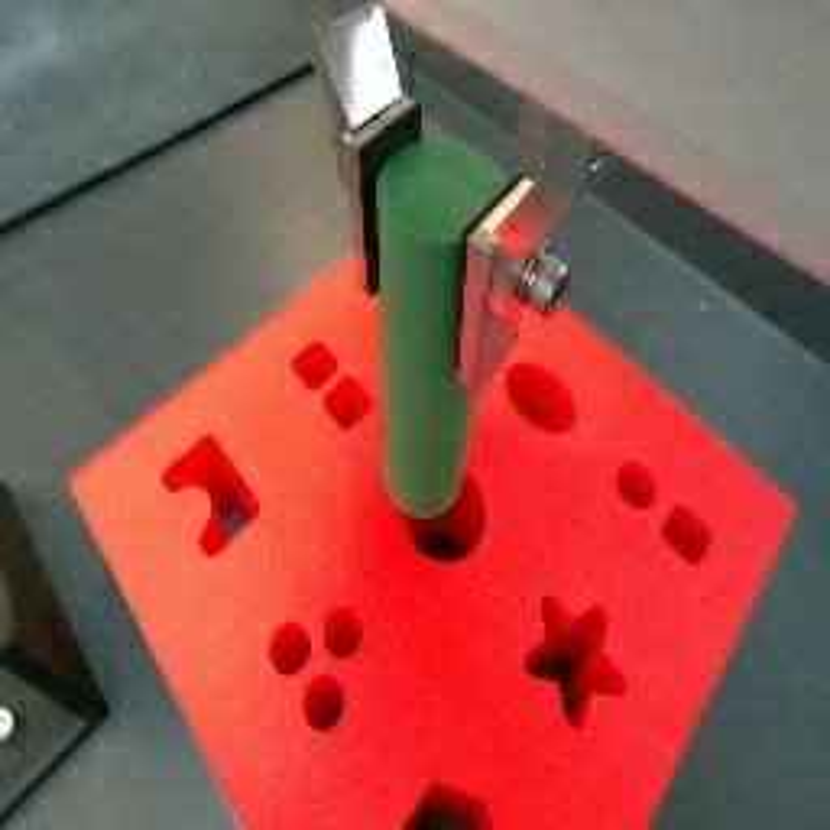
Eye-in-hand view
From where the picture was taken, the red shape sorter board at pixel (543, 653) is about 8 inches away.
